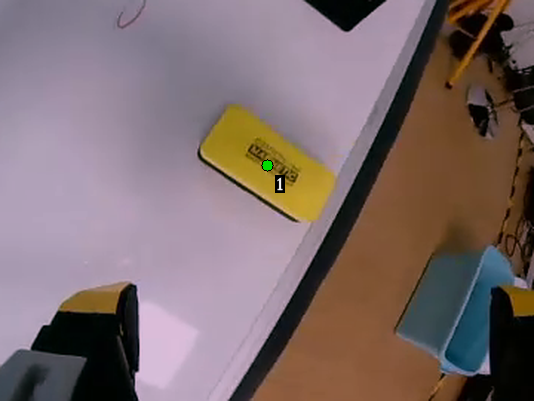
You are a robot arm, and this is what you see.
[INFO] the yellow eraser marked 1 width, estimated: 51 mm.
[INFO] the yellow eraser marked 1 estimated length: 110 mm.
